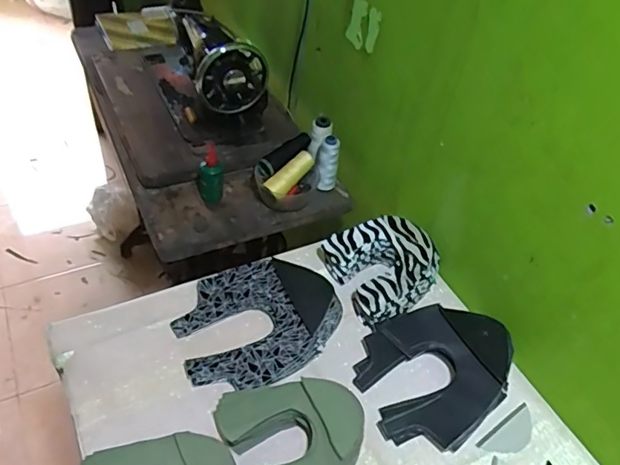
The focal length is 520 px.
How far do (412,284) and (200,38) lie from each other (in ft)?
2.026

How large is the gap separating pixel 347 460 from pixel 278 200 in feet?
1.591

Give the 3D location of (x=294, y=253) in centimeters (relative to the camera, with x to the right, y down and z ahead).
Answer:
(-2.7, 3.7, 90.8)

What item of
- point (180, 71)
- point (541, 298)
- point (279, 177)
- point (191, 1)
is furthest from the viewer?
point (180, 71)

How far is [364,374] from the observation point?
748 millimetres

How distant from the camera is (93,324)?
0.756 meters

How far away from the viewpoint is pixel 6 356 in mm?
1479

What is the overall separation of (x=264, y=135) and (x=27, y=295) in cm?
100.6

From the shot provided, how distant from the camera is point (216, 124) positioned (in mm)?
1044

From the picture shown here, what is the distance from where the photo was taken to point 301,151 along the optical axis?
0.987 meters

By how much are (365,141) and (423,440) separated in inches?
21.54

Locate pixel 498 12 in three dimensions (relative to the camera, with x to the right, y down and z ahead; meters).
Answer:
(0.238, -0.277, 0.659)

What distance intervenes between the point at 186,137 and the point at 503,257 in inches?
25.67

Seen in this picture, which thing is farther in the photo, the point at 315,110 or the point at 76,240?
the point at 76,240

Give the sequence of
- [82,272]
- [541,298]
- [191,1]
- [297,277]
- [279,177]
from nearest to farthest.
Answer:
1. [541,298]
2. [297,277]
3. [279,177]
4. [191,1]
5. [82,272]

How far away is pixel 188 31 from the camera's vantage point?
106.8 cm

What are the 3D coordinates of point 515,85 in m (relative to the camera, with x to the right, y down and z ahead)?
(0.263, -0.189, 0.668)

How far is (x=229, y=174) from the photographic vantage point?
100.7 centimetres

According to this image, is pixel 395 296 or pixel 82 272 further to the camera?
pixel 82 272

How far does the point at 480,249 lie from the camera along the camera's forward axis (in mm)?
799

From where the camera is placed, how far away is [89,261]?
174.6 centimetres

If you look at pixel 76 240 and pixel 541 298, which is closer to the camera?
pixel 541 298

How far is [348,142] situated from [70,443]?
39.52 inches
